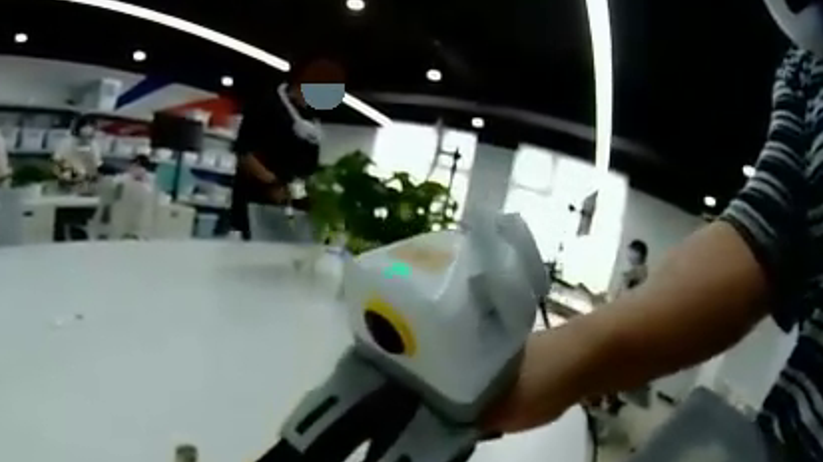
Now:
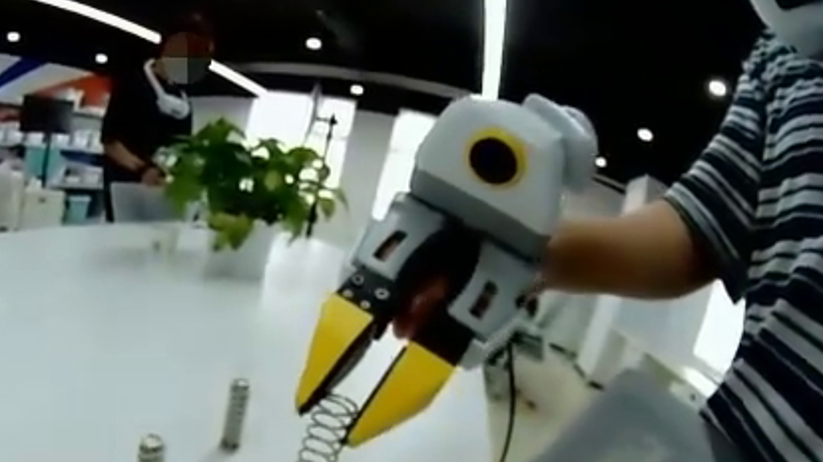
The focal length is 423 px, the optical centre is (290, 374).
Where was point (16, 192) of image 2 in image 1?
[150, 204]
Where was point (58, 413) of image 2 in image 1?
[225, 386]
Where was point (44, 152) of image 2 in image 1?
[175, 168]
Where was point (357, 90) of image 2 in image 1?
[478, 123]
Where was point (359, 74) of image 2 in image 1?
[479, 107]
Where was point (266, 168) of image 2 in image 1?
[398, 199]
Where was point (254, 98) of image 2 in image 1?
[378, 127]
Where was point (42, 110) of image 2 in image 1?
[174, 128]
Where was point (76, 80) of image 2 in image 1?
[203, 101]
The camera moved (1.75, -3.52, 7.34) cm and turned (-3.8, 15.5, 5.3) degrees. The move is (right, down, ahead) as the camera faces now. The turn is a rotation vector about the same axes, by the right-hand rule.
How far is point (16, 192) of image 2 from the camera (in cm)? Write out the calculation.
In image 1: (150, 204)
Lens distortion: too large to triangulate
Depth ≈ 209.1 cm
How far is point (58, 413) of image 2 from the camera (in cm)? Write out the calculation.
In image 1: (225, 386)
Lens distortion: too large to triangulate
Depth ≈ 30.5 cm
